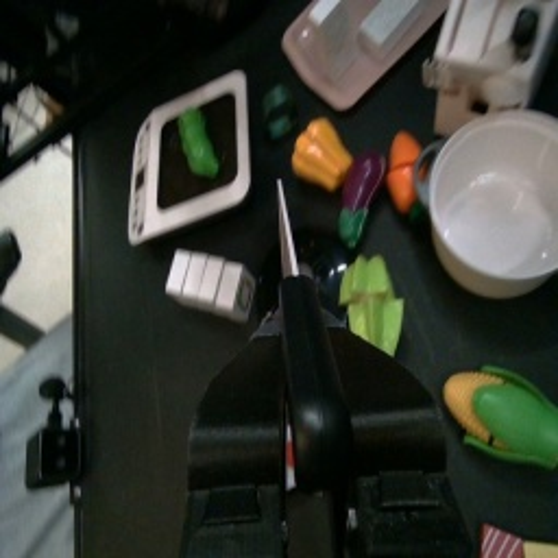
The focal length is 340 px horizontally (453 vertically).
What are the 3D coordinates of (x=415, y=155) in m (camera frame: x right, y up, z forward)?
(0.137, 0.093, 0.348)

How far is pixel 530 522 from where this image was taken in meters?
0.25

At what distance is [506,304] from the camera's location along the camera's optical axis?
0.30 metres

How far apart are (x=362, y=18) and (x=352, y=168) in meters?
0.20

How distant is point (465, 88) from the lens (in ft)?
0.96

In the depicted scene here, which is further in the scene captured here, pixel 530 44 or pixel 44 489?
pixel 44 489

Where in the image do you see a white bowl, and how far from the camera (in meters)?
(519, 201), 0.313 meters

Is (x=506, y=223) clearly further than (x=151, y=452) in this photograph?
No

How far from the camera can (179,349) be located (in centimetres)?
39.9

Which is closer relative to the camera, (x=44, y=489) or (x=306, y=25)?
(x=44, y=489)

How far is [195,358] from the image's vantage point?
388 mm

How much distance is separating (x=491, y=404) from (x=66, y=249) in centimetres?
126.3

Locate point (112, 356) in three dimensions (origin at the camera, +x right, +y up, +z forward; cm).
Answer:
(-21.2, -7.4, 42.9)

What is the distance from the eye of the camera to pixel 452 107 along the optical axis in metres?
0.32

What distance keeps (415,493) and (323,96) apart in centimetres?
41.5

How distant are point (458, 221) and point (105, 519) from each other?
43.2 cm

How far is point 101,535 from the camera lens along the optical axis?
1.176 feet

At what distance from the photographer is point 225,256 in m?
0.42
